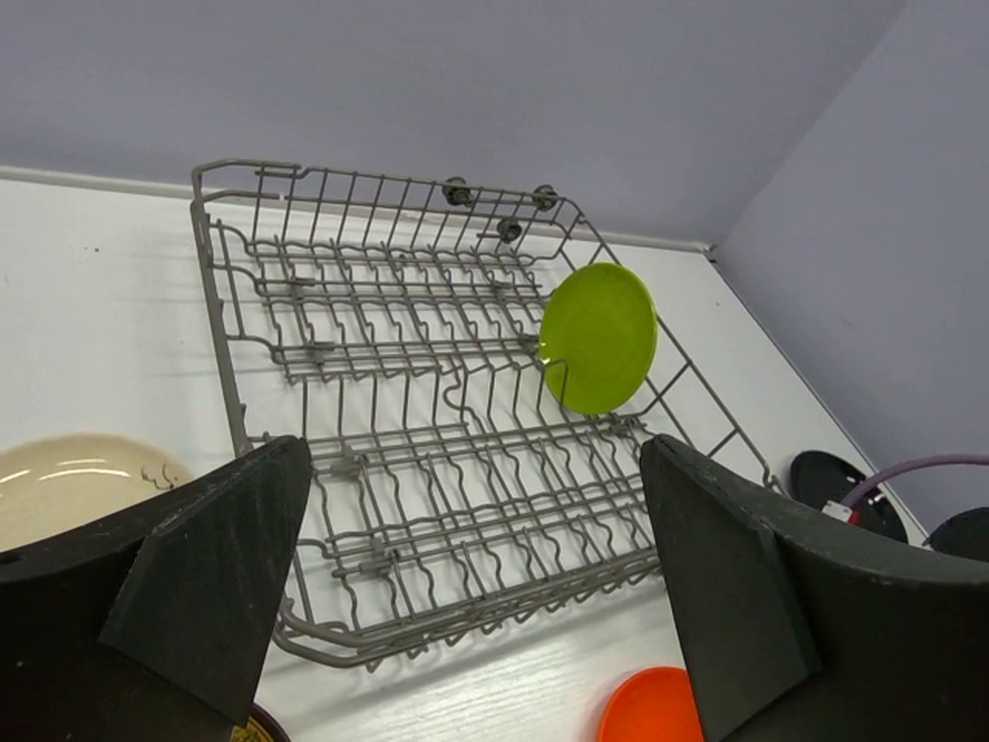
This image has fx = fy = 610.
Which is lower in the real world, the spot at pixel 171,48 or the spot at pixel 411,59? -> The spot at pixel 171,48.
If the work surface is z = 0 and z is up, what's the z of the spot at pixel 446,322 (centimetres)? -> 0.0 centimeters.
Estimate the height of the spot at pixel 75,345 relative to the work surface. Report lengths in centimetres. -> 0.0 centimeters.
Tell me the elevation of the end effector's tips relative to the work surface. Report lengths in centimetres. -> 30.2 centimeters.
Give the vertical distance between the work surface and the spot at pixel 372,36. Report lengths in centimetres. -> 18.9 centimeters.
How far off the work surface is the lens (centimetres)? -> 41.5 centimeters.
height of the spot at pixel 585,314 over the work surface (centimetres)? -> 7.7 centimeters.
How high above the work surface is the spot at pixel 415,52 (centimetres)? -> 18.4 centimeters.
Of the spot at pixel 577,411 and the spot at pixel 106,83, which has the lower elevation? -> The spot at pixel 577,411.
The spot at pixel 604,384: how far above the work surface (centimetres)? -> 5.6 centimeters.
